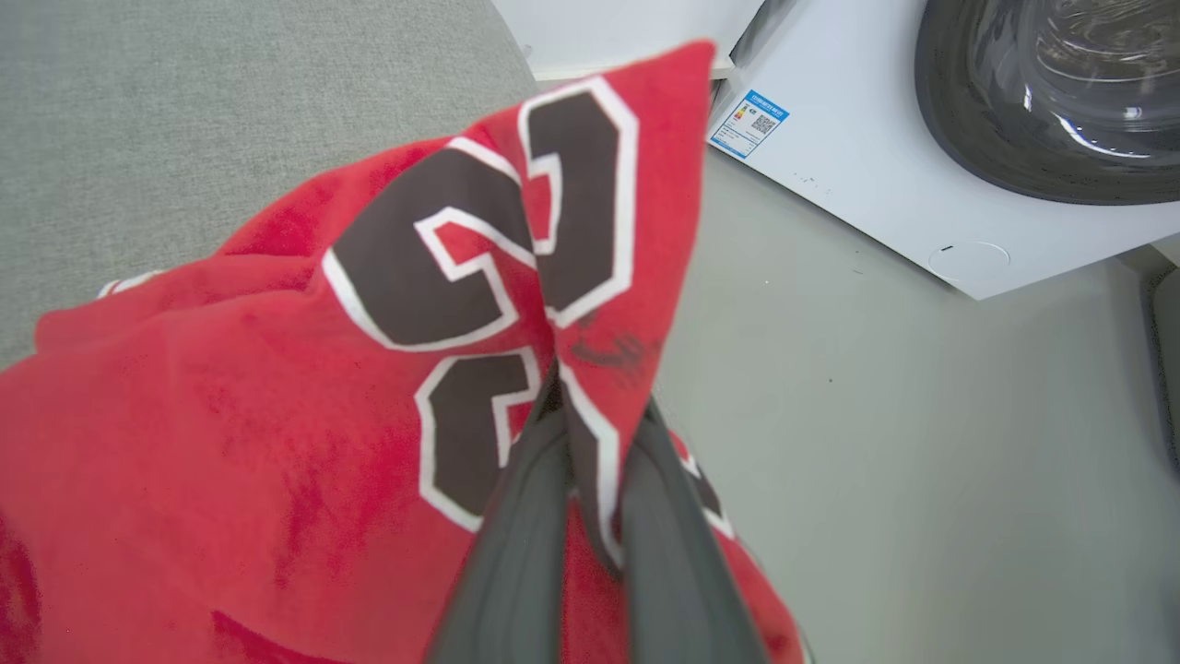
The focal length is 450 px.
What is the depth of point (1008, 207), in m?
0.706
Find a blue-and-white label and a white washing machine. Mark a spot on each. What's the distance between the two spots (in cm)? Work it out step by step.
Blue-and-white label: at (756, 116), depth ≈ 71.4 cm
White washing machine: at (964, 121), depth ≈ 55.9 cm
Offset across the image ≈ 22.7 cm
Depth offset = 71.4 − 55.9 = 15.5 cm
Distance = √(offset across the image² + depth offset²) = √(22.7² + 15.5²) = 27.5 cm
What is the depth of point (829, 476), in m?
0.692
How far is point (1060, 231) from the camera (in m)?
0.711
